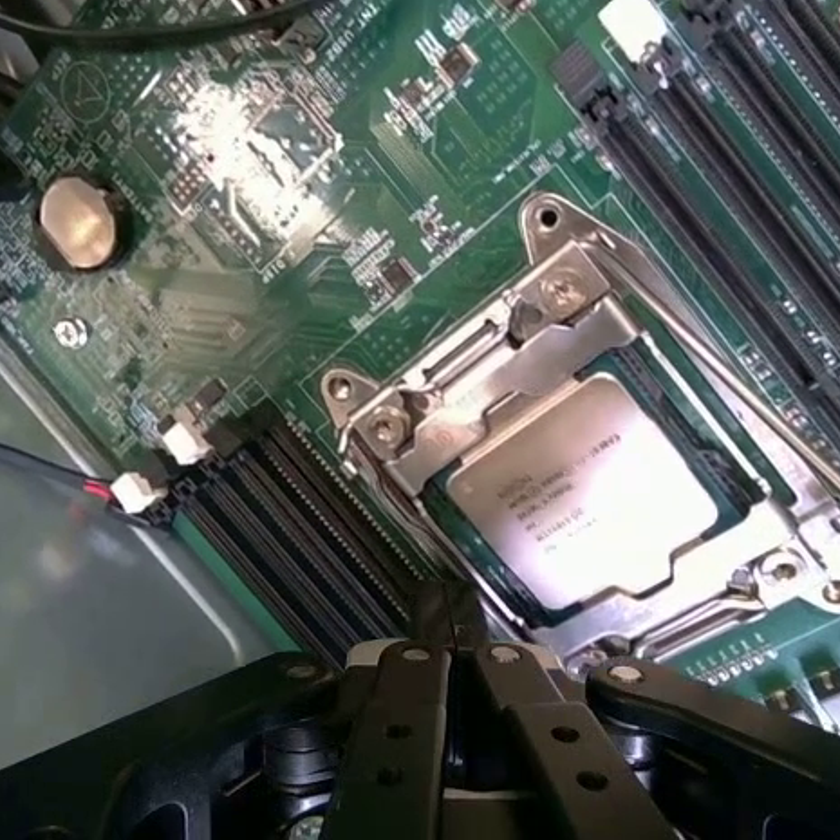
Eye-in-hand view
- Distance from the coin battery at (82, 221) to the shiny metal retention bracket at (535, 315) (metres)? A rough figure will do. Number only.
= 0.10
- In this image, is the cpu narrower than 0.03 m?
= no
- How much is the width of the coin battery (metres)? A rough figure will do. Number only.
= 0.02
